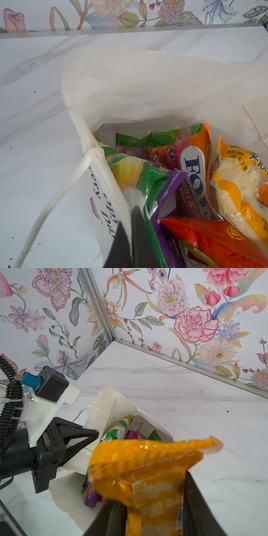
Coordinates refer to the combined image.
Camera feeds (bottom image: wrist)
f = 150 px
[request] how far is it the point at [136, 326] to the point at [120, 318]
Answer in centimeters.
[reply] ~8.7 cm
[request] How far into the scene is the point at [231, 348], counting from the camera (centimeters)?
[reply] ~48.1 cm
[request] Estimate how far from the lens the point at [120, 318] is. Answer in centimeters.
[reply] ~70.2 cm
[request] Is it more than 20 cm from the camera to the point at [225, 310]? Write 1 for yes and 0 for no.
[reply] 1
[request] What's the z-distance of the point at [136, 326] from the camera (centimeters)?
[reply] ~67.9 cm
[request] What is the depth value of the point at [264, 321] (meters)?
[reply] ~0.366 m
